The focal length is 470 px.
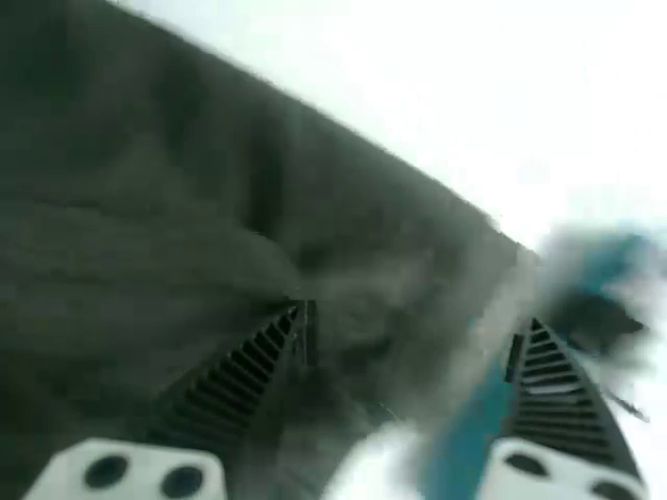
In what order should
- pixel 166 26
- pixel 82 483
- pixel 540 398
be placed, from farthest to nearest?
1. pixel 166 26
2. pixel 540 398
3. pixel 82 483

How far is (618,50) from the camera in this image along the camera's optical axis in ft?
0.636

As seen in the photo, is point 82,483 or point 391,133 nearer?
point 82,483

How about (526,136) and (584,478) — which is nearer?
(584,478)

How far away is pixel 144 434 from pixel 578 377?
8.4 cm

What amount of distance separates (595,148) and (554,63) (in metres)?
0.039

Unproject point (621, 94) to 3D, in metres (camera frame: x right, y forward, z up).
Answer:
(0.121, 0.196, 0.062)

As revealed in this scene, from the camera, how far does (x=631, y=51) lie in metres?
0.195

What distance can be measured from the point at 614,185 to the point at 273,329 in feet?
0.532

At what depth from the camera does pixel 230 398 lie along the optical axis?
95mm

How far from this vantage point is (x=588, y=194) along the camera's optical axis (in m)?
0.196

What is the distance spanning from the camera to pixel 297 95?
17.2cm

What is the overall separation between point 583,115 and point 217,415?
0.183 meters

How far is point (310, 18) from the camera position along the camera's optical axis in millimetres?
170

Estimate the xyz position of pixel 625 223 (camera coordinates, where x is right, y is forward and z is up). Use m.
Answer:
(0.125, 0.200, 0.008)

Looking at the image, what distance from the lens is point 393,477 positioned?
0.188 metres

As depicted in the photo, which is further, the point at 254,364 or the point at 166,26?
the point at 166,26

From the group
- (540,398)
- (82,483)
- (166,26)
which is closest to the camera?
(82,483)

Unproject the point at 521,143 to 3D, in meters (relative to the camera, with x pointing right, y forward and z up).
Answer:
(0.077, 0.189, 0.040)

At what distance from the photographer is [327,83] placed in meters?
0.173

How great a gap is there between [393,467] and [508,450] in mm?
125

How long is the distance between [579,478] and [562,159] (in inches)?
5.95

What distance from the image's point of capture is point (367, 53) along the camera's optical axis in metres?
0.175
